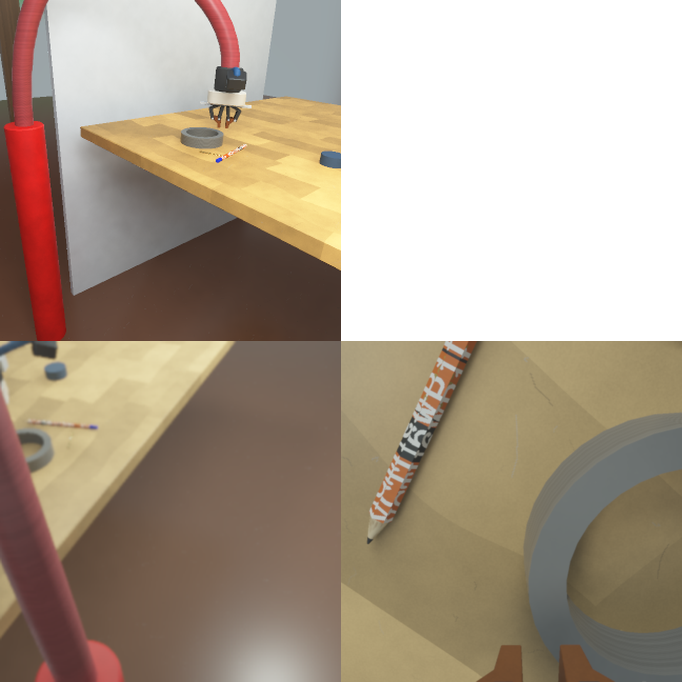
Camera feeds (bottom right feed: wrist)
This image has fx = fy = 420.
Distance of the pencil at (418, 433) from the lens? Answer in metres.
0.134 m.
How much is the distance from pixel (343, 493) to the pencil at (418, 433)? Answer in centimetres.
3.8 cm.
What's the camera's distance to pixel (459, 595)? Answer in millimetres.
164 mm.
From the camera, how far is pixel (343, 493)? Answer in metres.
0.148 m.
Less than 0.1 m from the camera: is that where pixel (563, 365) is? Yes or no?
No.
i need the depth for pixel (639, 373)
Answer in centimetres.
13.8 cm.
